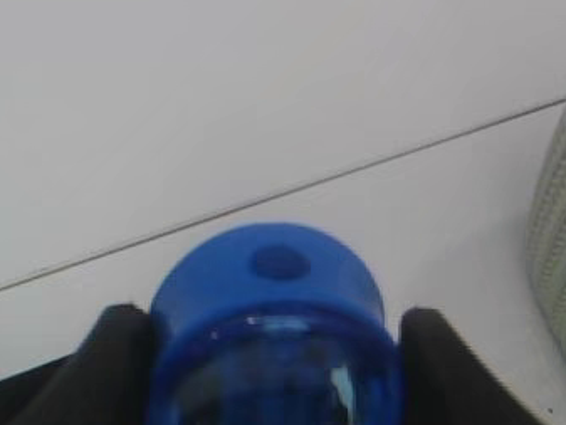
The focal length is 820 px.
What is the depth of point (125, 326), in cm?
11.1
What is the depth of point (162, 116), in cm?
34.4
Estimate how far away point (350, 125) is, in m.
0.34
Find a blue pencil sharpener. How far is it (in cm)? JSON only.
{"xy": [277, 377], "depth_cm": 10.4}
